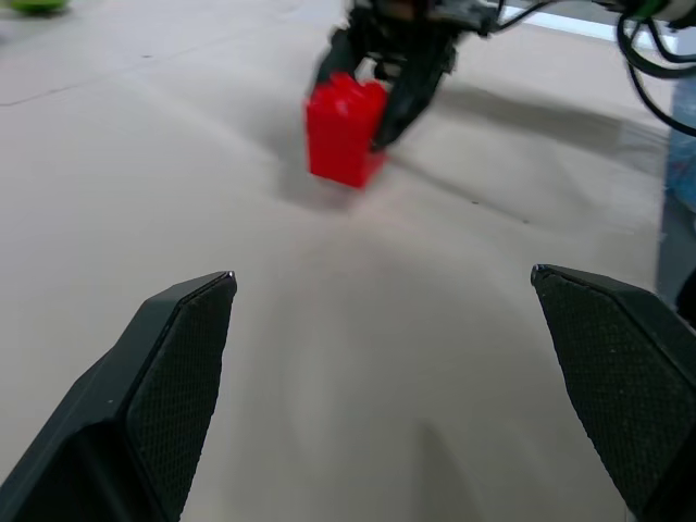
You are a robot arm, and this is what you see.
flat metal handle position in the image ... flat metal handle not found
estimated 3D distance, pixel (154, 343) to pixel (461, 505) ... 4 in
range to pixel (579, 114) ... 13 in
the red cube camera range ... 8 in
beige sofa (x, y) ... not found
